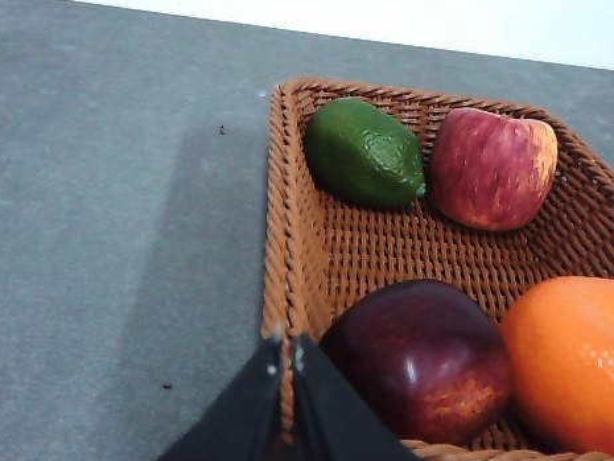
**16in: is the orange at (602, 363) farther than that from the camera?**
no

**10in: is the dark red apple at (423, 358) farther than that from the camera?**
no

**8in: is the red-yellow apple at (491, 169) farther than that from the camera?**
yes

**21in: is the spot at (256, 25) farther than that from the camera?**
yes

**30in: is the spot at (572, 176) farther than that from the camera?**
no

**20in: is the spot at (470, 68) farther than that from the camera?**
yes

